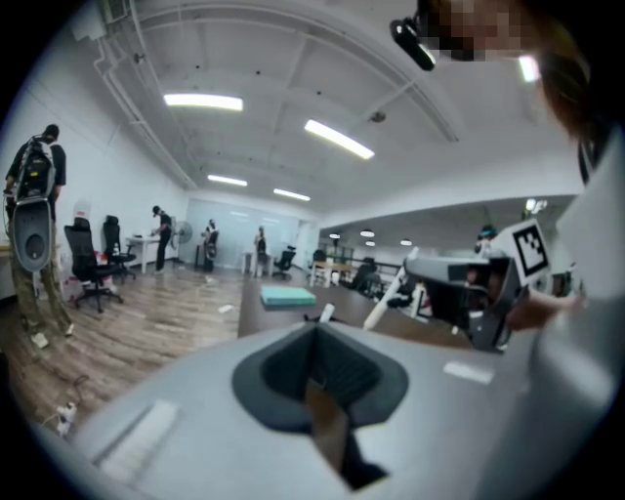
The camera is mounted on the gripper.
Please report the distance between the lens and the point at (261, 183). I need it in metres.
About 5.246 metres.
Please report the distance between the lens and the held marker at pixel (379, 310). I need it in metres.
About 0.172 metres.
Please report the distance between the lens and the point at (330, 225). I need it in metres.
About 5.367 metres.
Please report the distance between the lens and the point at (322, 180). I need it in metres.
About 5.026 metres.
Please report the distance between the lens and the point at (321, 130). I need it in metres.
About 1.796 metres.
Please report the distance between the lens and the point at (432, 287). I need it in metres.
About 0.174 metres.
